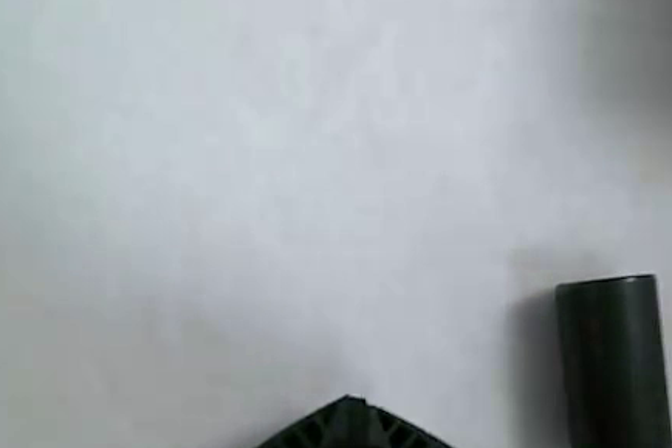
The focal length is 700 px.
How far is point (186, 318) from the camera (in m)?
0.132
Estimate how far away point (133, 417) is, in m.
0.131
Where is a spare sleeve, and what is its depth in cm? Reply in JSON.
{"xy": [615, 375], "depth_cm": 12.5}
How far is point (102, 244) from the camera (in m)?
0.131
